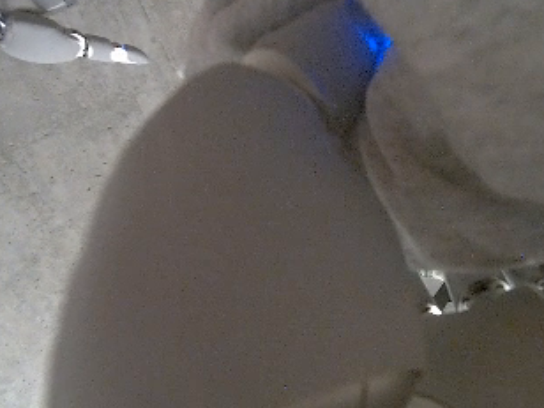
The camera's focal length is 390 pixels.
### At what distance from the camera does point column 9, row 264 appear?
About 0.876 m.

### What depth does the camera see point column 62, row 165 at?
About 0.943 m.

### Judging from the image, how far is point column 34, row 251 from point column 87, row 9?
About 0.447 m.

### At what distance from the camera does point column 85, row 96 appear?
About 0.979 m.

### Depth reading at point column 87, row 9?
About 0.909 m.

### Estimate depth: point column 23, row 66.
About 0.921 m.

